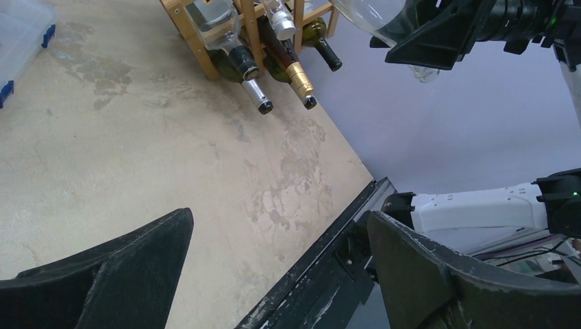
### I want to know how far pixel (444, 312) is from the camera. No need to be exact. Don't use digits.
seven centimetres

### How much farther from the viewer is pixel (388, 176) than pixel (508, 101)? No need to be exact. Don't use digits.
twenty-two centimetres

### Determine the distance from pixel (20, 110) to pixel (414, 187). No need to be exact. Don't use digits.
eighty-five centimetres

### Work out how far pixel (20, 110) is from the camera's viewpoint. No need to be exact. Don't use digits.
thirty-six centimetres

### Compare the depth of pixel (551, 183) and pixel (70, 210); which is closer to the camera?
pixel (70, 210)

